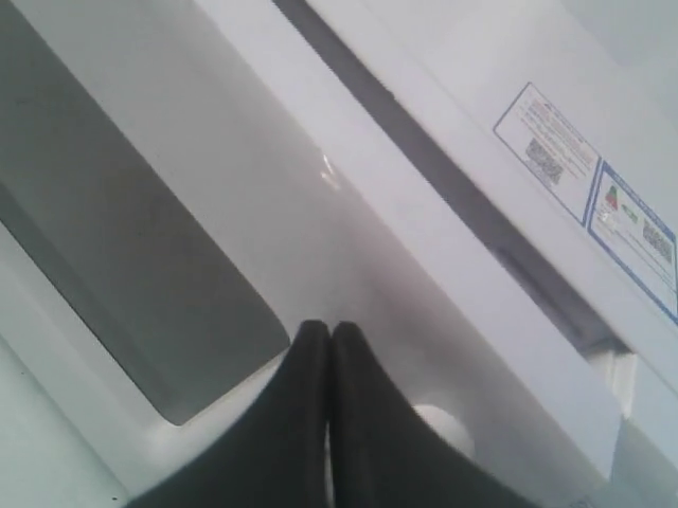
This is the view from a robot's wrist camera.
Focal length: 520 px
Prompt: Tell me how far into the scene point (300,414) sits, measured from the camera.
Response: About 79 mm

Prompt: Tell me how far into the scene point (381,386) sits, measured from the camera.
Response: About 90 mm

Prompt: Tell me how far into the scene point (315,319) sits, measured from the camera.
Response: About 129 mm

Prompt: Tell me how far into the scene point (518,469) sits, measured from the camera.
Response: About 115 mm

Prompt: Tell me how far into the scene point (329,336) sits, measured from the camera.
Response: About 111 mm

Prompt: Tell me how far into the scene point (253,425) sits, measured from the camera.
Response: About 75 mm

